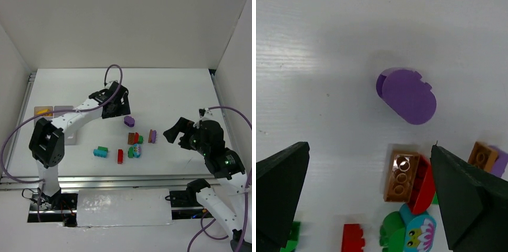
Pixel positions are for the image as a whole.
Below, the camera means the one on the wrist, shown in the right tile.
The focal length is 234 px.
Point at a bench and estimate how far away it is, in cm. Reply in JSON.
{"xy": [277, 49], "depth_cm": 22.2}
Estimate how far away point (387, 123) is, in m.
0.27
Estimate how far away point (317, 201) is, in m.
0.27
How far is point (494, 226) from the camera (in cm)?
6.7
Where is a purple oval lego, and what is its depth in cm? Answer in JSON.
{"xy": [407, 96], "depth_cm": 22.8}
